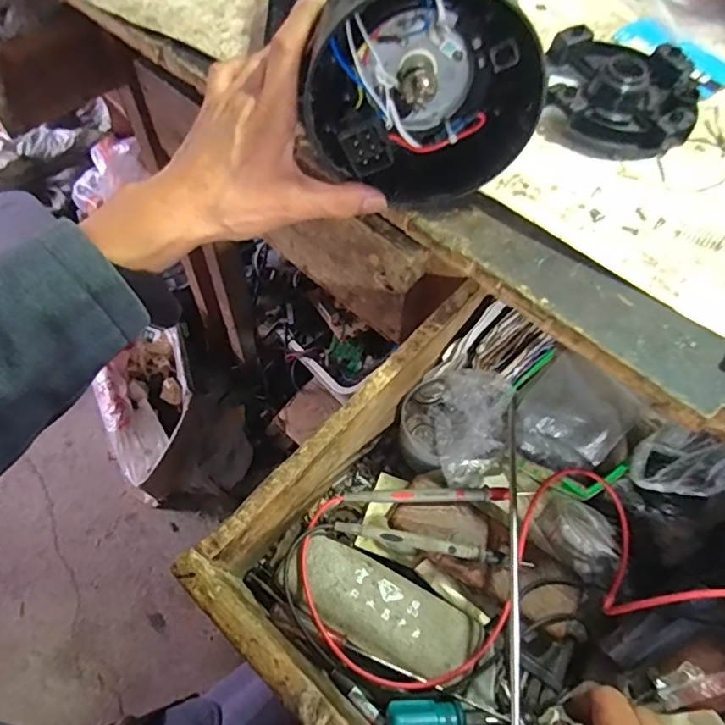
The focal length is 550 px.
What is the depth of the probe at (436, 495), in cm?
41.7
